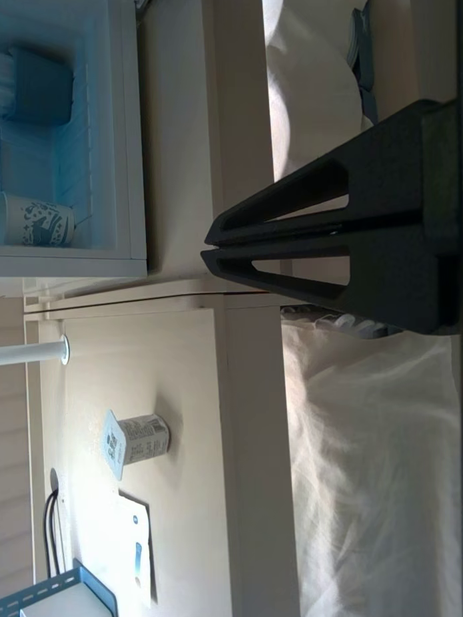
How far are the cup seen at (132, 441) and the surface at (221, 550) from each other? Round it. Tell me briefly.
Around 15 centimeters, point to point.

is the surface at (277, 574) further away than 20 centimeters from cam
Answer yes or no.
yes

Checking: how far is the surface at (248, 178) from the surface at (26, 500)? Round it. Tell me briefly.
Estimated: 89 centimeters.

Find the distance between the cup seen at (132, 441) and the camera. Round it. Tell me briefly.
50 centimeters.

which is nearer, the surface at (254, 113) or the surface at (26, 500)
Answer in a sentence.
I'd say the surface at (254, 113).

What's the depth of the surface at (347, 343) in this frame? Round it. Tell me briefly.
Close to 76 centimeters.

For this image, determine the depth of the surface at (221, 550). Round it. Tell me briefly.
46 centimeters, roughly.

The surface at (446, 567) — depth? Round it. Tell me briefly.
79 centimeters.

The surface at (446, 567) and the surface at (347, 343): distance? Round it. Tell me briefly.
Estimated: 44 centimeters.

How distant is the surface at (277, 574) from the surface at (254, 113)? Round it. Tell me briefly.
Looks like 52 centimeters.

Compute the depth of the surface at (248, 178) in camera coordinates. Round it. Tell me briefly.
49 centimeters, roughly.

